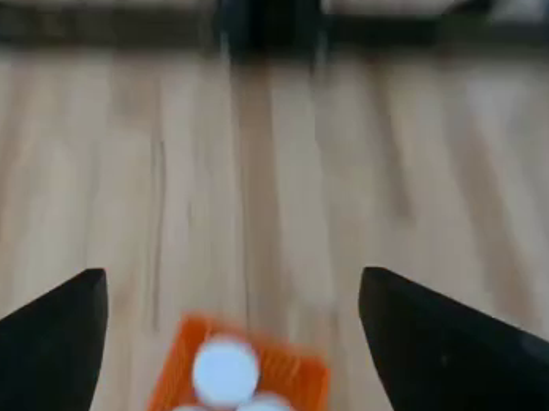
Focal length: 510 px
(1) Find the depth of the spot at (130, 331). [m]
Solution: Roughly 0.413 m.
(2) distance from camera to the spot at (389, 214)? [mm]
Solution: Roughly 504 mm.
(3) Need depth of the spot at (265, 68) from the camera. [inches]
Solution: Roughly 22.4 in.
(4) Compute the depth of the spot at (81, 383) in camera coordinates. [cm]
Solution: Roughly 8.5 cm.
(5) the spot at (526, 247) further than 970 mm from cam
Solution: No.
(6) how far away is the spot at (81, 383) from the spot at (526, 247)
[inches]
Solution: Roughly 19.6 in.
